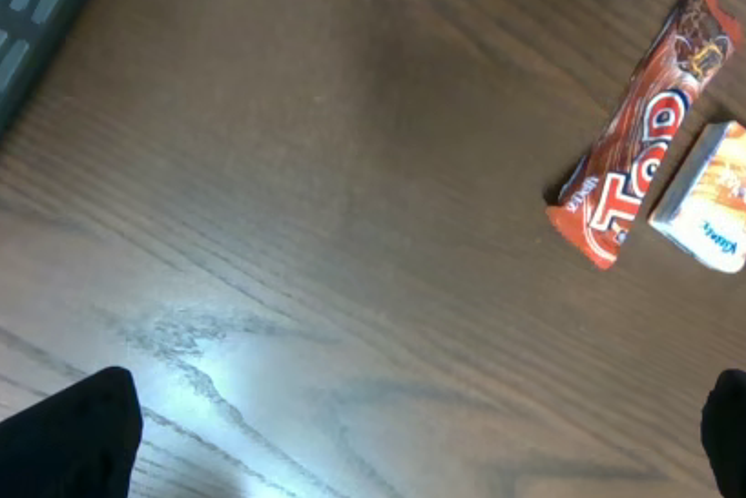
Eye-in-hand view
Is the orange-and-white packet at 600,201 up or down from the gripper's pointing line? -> down
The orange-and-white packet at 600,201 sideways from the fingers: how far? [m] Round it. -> right 0.10 metres
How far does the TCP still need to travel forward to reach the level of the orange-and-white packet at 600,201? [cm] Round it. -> about 22 centimetres
